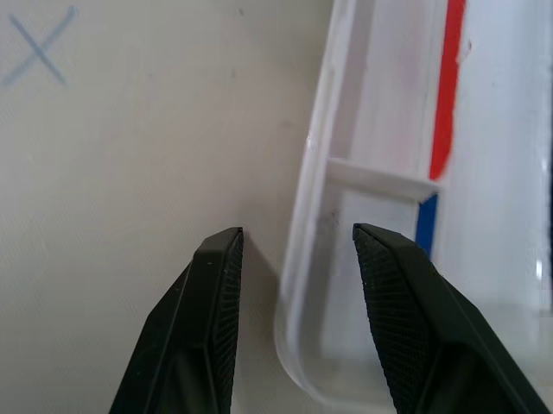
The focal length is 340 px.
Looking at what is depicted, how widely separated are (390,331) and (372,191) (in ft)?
0.16

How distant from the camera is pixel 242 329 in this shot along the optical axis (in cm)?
9.3

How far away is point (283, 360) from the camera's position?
9.2 centimetres

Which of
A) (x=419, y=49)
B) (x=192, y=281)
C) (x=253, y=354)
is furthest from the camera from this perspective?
(x=419, y=49)

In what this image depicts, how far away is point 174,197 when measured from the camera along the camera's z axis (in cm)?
10.5

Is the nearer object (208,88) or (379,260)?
(379,260)

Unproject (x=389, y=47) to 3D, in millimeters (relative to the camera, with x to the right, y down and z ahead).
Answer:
(42, -57, 121)

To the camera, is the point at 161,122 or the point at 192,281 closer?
the point at 192,281

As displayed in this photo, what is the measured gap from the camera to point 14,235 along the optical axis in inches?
3.85

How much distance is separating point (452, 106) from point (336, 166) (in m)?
0.05

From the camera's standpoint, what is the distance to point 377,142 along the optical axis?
11.2cm

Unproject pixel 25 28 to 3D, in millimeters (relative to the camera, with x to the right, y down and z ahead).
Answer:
(-82, -60, 114)

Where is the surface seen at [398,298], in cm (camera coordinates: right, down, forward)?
(2.6, 1.9, 7.0)

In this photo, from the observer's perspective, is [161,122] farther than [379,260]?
Yes

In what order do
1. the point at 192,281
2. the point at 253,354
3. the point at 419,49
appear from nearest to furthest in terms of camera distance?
the point at 192,281
the point at 253,354
the point at 419,49

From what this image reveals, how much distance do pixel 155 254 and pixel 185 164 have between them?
2.9cm

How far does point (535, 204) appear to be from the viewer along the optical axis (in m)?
0.11

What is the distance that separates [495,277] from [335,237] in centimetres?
5.2

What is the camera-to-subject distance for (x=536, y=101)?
115mm

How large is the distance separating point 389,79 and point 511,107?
4.3 cm

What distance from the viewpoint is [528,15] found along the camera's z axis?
0.395ft

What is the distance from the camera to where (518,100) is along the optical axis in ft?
0.38

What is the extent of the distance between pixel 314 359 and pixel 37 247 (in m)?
0.09
